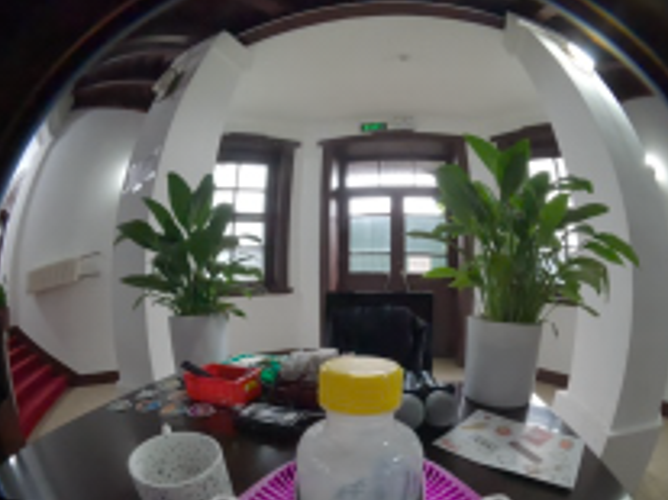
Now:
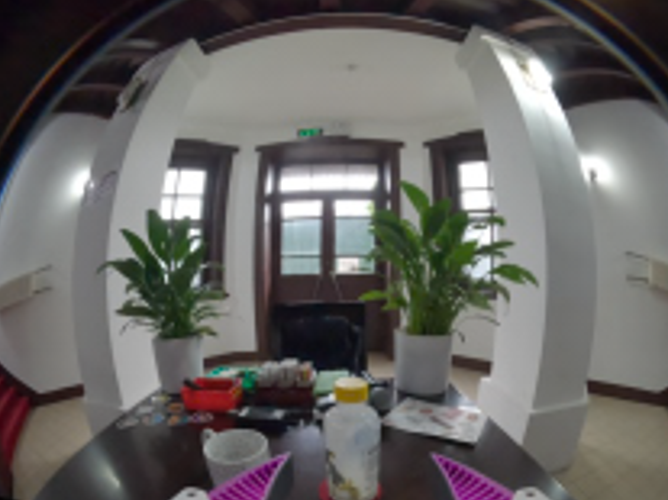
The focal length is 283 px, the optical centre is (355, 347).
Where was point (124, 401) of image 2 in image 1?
hidden
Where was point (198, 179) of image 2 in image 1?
[259, 173]
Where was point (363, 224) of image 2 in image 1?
[433, 222]
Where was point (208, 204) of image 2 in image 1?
[270, 199]
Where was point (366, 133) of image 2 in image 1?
[431, 128]
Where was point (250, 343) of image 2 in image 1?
[314, 341]
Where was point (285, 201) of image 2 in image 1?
[352, 197]
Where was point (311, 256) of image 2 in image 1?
[380, 253]
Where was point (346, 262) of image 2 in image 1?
[417, 262]
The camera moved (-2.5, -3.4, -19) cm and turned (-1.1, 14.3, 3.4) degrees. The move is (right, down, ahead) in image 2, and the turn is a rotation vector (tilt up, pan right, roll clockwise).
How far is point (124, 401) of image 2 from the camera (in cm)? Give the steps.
Match in image 1: hidden, so can't triangulate
Depth ≈ 105.2 cm
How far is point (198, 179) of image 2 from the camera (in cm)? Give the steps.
Match in image 1: (259, 173)
Lens distortion: too large to triangulate
Depth ≈ 274.6 cm
